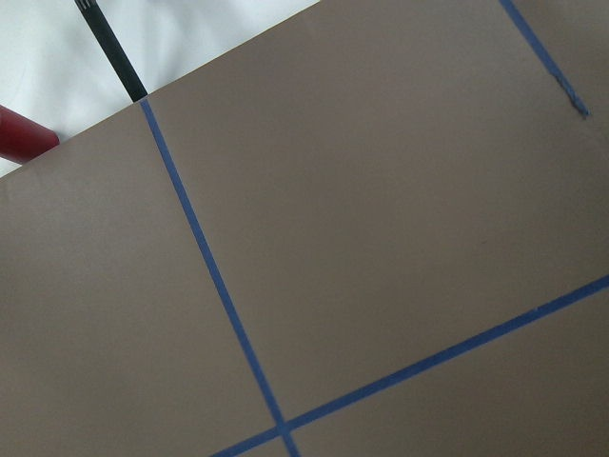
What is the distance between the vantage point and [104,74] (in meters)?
0.659

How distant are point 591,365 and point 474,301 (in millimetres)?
113

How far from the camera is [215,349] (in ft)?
1.515

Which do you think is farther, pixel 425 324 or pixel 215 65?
pixel 215 65

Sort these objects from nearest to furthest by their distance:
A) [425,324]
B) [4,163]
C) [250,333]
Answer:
[425,324] < [250,333] < [4,163]

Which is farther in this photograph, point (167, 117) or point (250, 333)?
point (167, 117)

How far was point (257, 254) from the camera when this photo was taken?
0.469 m

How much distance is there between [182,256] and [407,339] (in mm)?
252

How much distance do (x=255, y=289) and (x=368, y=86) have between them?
248mm

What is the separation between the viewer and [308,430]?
0.432 m

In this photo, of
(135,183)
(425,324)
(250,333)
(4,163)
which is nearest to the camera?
(425,324)

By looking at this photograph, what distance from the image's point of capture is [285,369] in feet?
1.461

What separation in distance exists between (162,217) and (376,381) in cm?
28.8

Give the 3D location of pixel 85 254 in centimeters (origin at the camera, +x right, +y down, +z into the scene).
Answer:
(-25.2, 2.7, 50.7)

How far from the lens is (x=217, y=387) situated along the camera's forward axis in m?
0.456

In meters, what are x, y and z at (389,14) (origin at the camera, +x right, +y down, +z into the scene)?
(0.092, -0.235, 0.481)

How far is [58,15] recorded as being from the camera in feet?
2.282

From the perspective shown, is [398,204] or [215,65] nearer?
[398,204]

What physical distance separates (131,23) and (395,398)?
63.5cm

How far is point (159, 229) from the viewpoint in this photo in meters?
0.495

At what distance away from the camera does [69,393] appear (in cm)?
48.4

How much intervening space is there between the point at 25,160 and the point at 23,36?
0.246 m

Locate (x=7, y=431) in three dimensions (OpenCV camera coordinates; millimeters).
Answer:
(-333, 225, 491)
